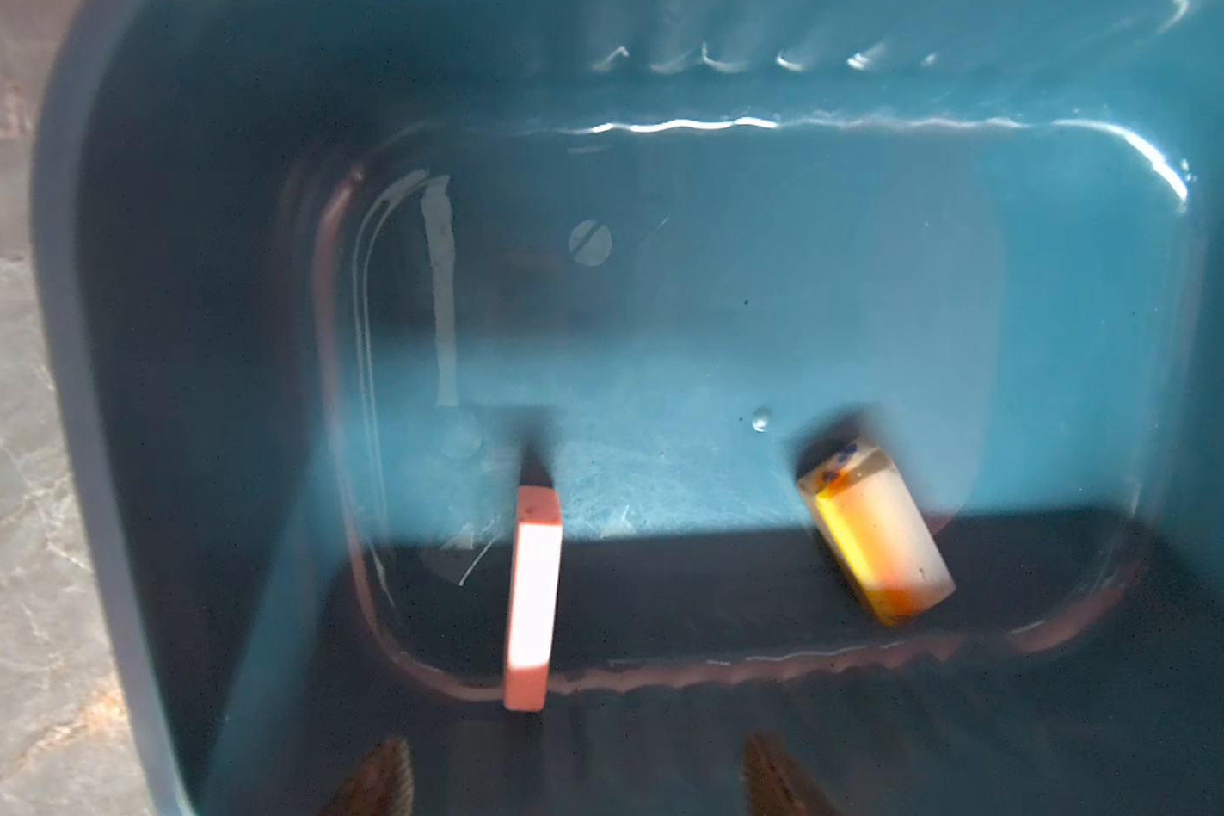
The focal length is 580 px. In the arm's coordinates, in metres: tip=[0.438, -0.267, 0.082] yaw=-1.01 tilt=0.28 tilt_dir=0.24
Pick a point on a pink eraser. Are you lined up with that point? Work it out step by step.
Pink eraser: at (538, 539)
Where the gripper would land: (560, 632)
Offset right in the picture ~ -0.004 m
Offset up in the picture ~ 0.022 m
Picture right, in the arm's axes = (cos(yaw), sin(yaw)) = (cos(-1.01), sin(-1.01)) = (0.532, -0.847)
Picture up, in the arm's axes = (-sin(yaw), cos(yaw)) = (0.847, 0.532)
Move = offset right * picture right + offset up * picture up = -0.004 * (0.532, -0.847) + 0.022 * (0.847, 0.532) = (0.017, 0.015) m
New position = tip + move = (0.438, -0.267) + (0.017, 0.015) = (0.455, -0.252) m
Distance to move = sqrt(0.017**2 + 0.015**2) = 0.023 m
Lined up (within 0.02 m)? 0.023 >= 0.02, so no
